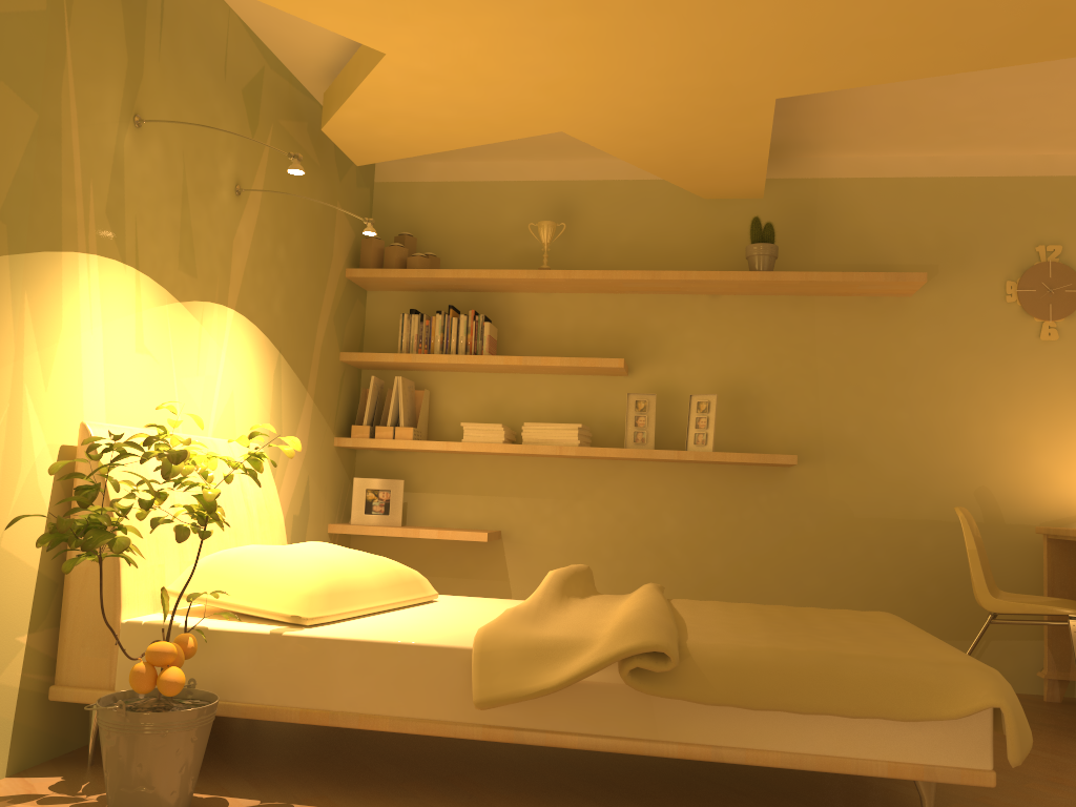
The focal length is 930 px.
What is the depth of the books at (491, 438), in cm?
436.3
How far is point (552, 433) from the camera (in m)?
4.294
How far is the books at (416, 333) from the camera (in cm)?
446.3
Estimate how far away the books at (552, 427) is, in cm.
432.5
